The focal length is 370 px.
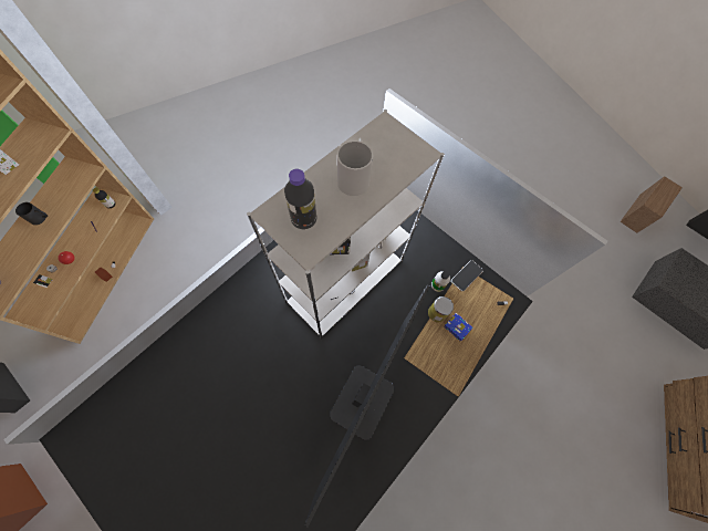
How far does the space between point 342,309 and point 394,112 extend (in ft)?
2.803

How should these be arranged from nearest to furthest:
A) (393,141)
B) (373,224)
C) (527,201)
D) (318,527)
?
(393,141)
(373,224)
(318,527)
(527,201)

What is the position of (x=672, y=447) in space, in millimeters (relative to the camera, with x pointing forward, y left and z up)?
(2030, -1756, -1005)

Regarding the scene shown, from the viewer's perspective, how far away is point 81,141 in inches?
71.13

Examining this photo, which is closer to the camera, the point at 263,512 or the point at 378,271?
the point at 263,512

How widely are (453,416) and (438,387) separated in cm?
86.9

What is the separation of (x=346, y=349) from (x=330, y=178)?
74.4cm

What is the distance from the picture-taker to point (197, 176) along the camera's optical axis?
2.667 metres

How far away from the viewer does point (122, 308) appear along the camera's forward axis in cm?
226.8

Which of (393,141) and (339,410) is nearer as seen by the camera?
(393,141)

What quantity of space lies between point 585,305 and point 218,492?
2.335 meters

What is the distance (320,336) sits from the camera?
139.2 centimetres

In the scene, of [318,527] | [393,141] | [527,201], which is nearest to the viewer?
[393,141]

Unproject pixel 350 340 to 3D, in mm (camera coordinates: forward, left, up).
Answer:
(1428, 15, -290)

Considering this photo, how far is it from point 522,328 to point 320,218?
6.316 feet

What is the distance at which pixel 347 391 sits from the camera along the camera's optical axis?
1.345 metres

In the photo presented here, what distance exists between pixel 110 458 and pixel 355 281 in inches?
40.20

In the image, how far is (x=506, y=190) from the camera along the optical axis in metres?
1.411

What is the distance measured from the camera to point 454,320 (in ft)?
4.741

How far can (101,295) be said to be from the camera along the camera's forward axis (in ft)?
7.475

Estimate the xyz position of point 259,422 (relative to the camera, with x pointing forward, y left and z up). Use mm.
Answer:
(1302, 335, -554)

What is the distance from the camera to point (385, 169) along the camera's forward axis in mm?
914
